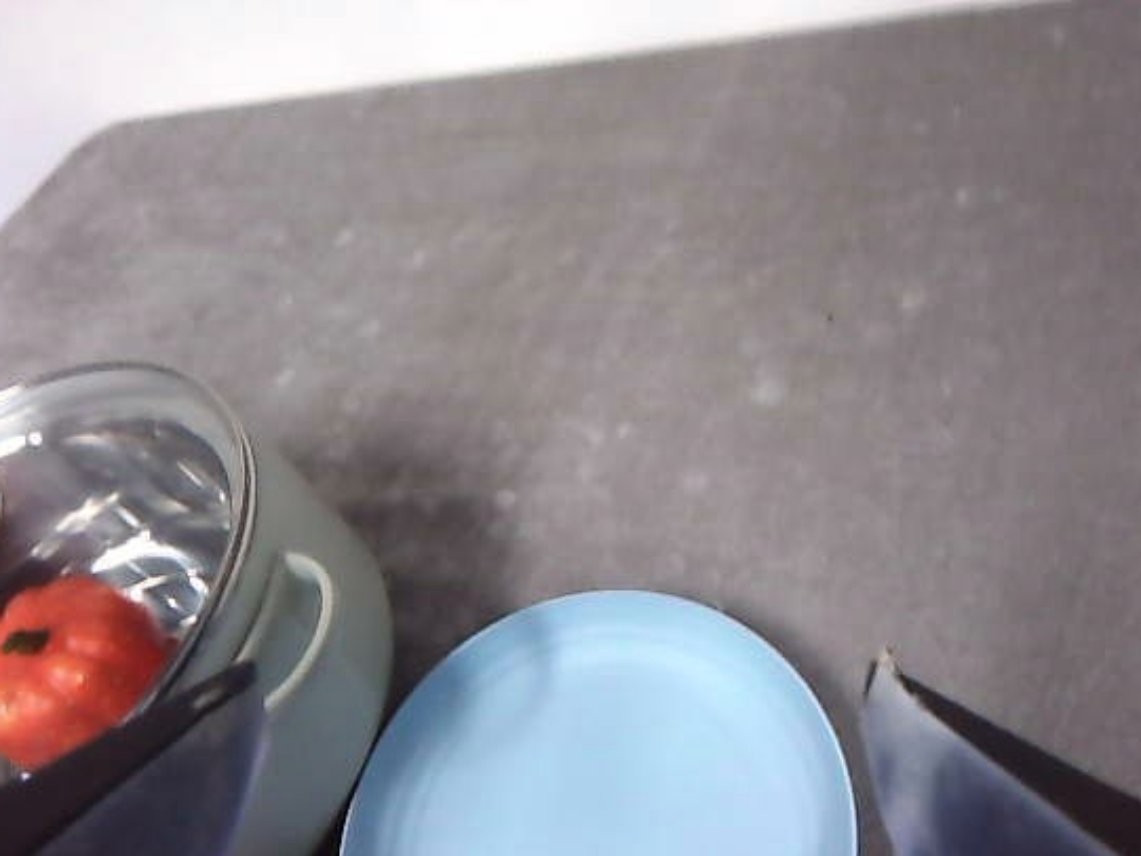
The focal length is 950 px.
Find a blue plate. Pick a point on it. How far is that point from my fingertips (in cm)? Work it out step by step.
Where the fingertips would meet: pixel (564, 686), depth ≈ 13.4 cm
Blue plate: pixel (616, 768), depth ≈ 39.2 cm
Ahead = object depth - fingertip depth = 39.2 - 13.4 = 25.8 cm
Right of the fingertips ≈ 2.1 cm
Down from the fingertips ≈ 8.3 cm
Total distance = √(ahead² + right² + down²) = √(25.8² + 2.1² + 8.3²) = 27.2 cm
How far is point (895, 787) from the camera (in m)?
0.12
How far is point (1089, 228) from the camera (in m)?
0.48
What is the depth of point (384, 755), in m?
0.40
